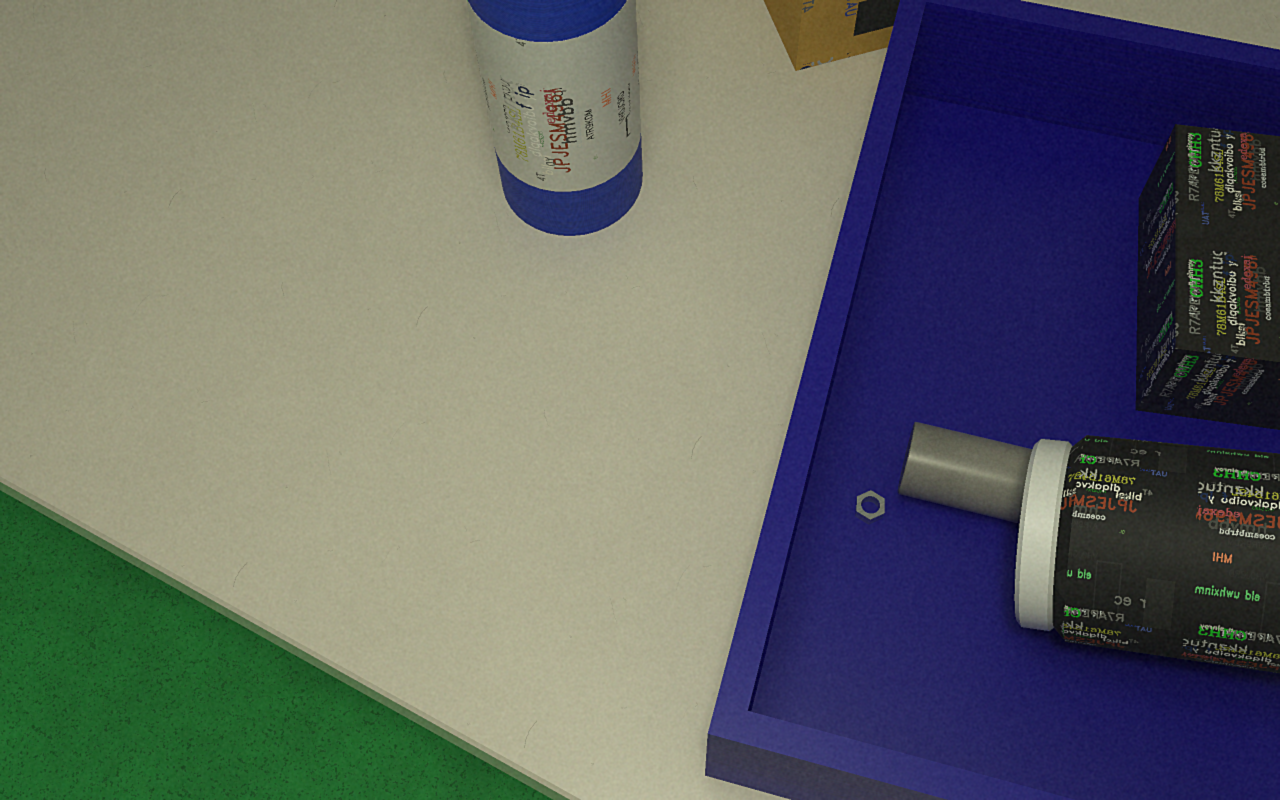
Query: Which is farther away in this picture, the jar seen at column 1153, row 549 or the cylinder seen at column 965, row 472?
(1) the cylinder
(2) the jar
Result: (1)
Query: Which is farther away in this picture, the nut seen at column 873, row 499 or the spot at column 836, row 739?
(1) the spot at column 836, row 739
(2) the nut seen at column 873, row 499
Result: (2)
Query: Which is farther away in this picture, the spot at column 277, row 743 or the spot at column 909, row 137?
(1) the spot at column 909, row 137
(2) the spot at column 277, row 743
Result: (2)
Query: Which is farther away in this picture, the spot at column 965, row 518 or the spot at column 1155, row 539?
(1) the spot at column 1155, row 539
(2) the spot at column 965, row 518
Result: (2)
